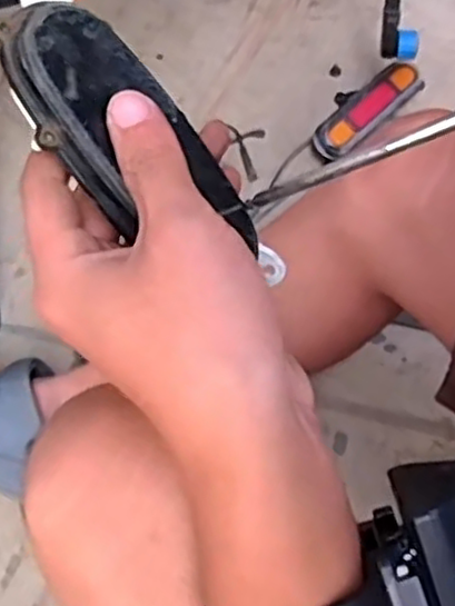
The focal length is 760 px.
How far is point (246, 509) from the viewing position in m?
0.219

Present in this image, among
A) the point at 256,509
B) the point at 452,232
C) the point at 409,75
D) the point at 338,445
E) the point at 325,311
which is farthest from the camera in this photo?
the point at 409,75

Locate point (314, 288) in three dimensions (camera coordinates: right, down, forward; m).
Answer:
(0.057, -0.011, 0.502)

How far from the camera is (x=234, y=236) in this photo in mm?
235

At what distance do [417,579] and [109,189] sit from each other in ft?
0.524

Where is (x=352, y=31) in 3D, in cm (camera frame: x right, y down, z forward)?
(14.6, -31.7, 85.4)

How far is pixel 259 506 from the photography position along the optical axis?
217 millimetres

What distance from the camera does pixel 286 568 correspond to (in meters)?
0.217

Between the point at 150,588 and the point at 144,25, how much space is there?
746 millimetres

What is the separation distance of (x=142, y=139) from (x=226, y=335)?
0.075 metres

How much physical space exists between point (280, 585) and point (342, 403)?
0.513 metres

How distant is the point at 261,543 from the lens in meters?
0.218

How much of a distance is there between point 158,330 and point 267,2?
0.752m

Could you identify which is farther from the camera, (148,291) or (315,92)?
(315,92)

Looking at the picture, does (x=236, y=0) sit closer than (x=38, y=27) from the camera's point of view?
No

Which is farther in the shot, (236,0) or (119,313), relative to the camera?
(236,0)

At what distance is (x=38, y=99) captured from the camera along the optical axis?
0.809 feet

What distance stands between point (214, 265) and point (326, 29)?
2.345 feet

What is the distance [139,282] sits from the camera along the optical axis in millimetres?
226

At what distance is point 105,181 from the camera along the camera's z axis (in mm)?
257

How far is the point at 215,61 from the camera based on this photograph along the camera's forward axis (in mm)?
840

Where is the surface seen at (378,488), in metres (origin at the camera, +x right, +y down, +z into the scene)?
(0.135, 0.164, 0.702)

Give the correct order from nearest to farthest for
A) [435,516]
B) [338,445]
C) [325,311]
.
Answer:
[435,516] → [325,311] → [338,445]
